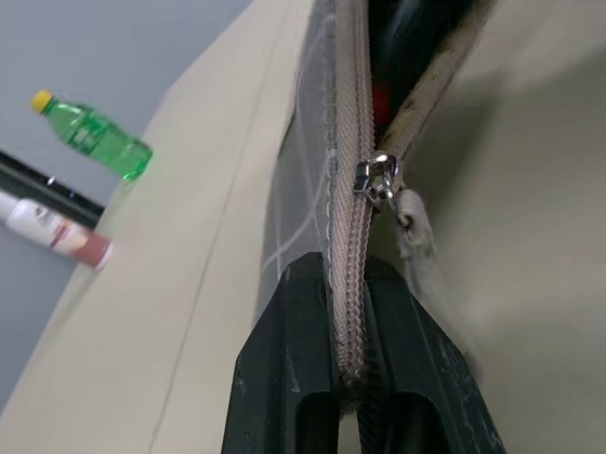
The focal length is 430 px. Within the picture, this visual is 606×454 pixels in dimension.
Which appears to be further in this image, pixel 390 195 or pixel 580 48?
pixel 580 48

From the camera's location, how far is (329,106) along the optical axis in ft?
0.29

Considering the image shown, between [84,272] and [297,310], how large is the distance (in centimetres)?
56.5

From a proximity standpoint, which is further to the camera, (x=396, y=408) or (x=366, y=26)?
(x=366, y=26)

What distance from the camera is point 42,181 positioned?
828 mm

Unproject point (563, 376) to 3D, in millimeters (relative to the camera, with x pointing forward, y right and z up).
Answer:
(104, 63, -36)

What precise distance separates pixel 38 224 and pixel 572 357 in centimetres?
50.9

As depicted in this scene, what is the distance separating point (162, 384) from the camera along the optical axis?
0.26 m

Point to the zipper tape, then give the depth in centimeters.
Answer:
[347, 326], 6.9 centimeters

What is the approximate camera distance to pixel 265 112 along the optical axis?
0.37m

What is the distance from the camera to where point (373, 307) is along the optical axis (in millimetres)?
69

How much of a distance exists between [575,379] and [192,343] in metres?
0.20

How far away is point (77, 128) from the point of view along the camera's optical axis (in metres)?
0.56

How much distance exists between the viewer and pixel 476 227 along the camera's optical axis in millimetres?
145

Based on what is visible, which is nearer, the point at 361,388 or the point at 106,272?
the point at 361,388

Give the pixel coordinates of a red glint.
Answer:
(382, 104)

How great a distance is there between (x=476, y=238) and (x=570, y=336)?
4.4 cm

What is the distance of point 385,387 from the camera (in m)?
0.06

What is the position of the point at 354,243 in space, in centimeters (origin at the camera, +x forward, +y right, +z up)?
(7.5, 0.9, -0.3)
